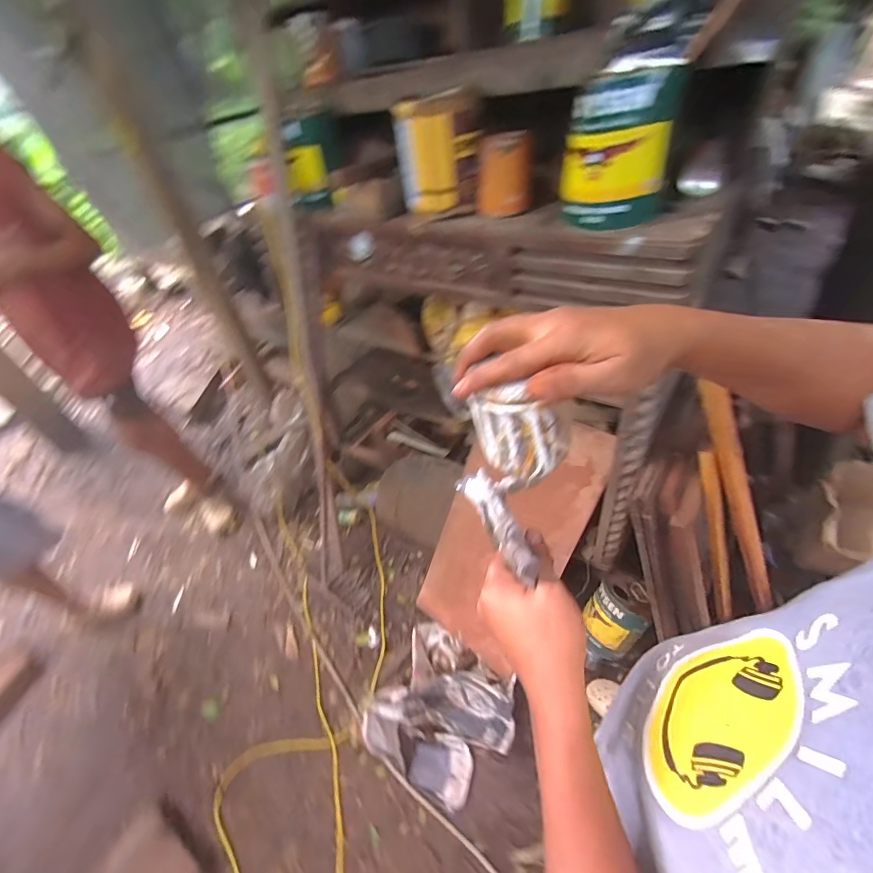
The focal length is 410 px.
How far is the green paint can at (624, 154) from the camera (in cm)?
65.4
